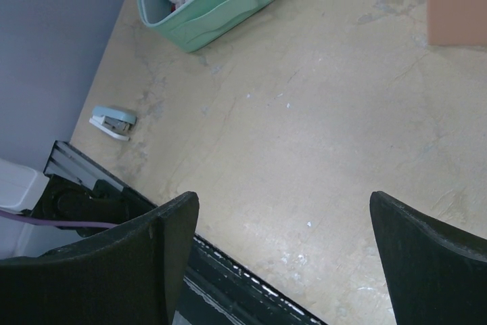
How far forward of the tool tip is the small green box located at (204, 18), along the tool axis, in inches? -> 14.5
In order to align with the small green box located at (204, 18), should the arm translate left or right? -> left
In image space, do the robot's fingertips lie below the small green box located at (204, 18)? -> yes
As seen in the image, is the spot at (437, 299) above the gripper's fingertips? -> no
